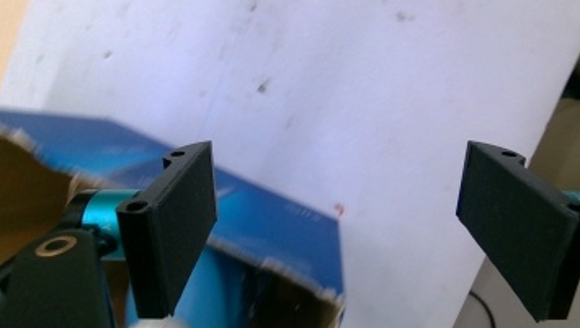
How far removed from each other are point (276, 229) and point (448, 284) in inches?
7.97

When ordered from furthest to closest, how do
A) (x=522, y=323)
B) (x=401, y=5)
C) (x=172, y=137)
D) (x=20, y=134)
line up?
(x=522, y=323), (x=172, y=137), (x=401, y=5), (x=20, y=134)

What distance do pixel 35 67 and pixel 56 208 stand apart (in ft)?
0.467

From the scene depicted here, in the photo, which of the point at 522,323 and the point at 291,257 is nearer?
the point at 291,257

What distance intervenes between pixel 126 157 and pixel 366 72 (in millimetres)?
215

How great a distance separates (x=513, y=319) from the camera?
0.984 m

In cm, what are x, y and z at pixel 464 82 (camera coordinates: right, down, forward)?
(16.1, -7.5, 31.7)

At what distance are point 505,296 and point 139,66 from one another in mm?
1096

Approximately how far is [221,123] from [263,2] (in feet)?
0.395

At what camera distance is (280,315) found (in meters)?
0.338

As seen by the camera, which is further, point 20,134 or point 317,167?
point 317,167

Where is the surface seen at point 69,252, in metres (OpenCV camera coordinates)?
(-0.038, 0.015, 0.064)

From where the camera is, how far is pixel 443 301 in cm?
33.6

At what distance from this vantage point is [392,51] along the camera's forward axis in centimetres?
32.1

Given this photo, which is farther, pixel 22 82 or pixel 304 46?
pixel 22 82

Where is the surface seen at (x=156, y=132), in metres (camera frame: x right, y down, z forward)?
(-0.130, -0.030, 0.351)

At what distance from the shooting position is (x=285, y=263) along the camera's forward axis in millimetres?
186

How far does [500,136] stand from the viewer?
31.8 centimetres

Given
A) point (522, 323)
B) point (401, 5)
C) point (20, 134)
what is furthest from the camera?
point (522, 323)

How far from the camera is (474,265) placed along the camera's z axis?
0.330 meters

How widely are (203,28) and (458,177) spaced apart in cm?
27.9

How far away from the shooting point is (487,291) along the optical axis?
0.984 metres

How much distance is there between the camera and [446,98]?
320mm
